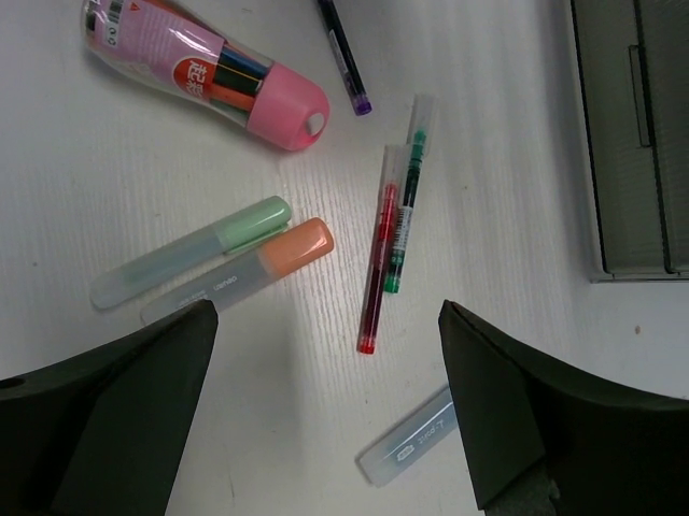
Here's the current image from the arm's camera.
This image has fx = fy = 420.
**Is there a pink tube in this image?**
Yes.

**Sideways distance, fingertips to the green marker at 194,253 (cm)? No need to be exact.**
Left by 8 cm.

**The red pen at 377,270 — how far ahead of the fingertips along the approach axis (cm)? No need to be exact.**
9 cm.

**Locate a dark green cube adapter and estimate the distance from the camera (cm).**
There isn't a dark green cube adapter in this view.

